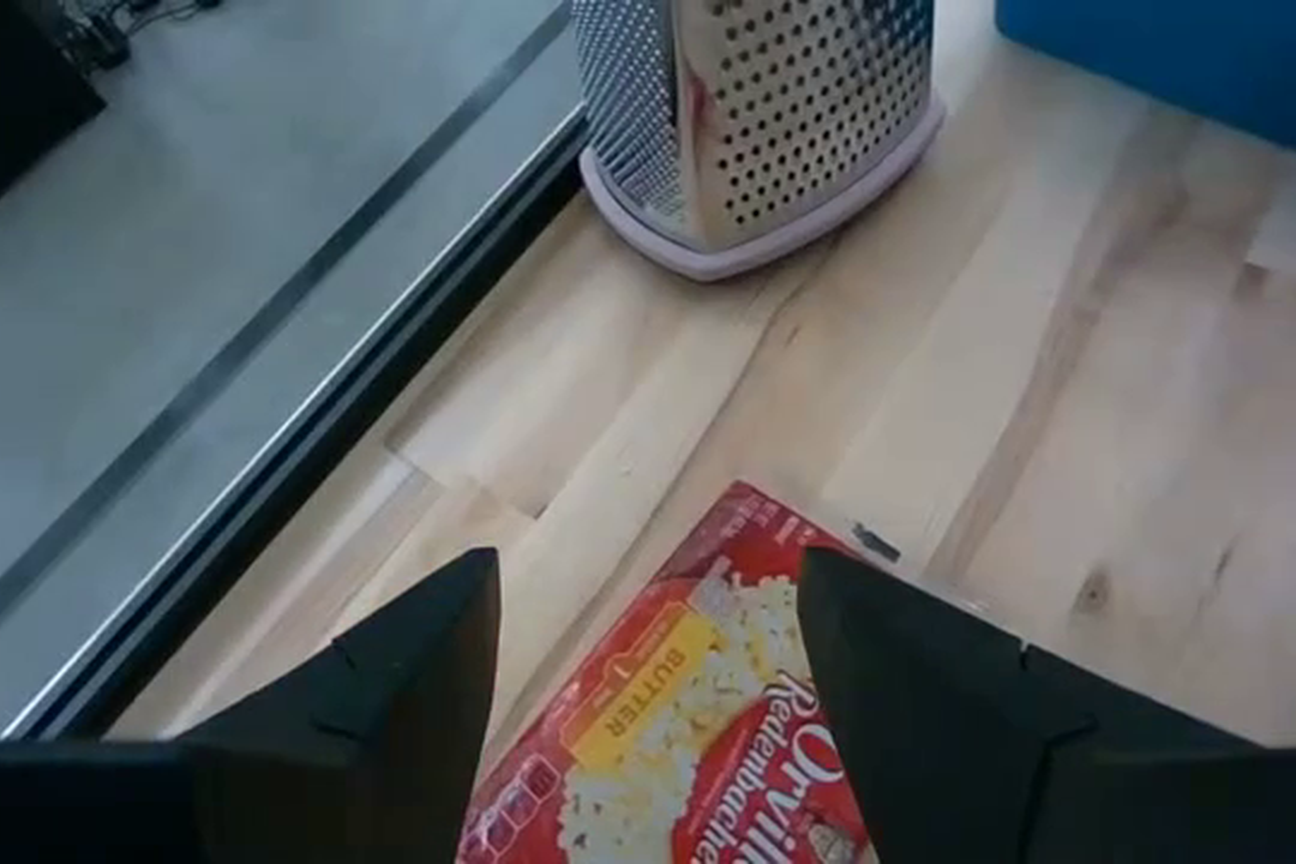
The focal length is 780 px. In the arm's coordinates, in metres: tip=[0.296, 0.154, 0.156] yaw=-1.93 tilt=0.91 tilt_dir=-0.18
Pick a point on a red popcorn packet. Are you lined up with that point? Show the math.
Red popcorn packet: pixel (709, 721)
Where the gripper would land if lowered vertically: (733, 749)
Offset right in the image: about -0.007 m
Offset up in the image: about 0.008 m
Image right, in the arm's axes = (cos(yaw), sin(yaw)) = (cos(-1.93), sin(-1.93)) = (-0.352, -0.936)
Image up, in the arm's axes = (-sin(yaw), cos(yaw)) = (0.936, -0.352)
Move = offset right * image right + offset up * image up = -0.007 * (-0.352, -0.936) + 0.008 * (0.936, -0.352) = (0.010, 0.004) m
New position = tip + move = (0.296, 0.154) + (0.010, 0.004) = (0.306, 0.158) m
Length of the move = sqrt(0.010^2 + 0.004^2) = 0.011 m
Lined up (within 0.02 m)? 0.011 < 0.02, so yes
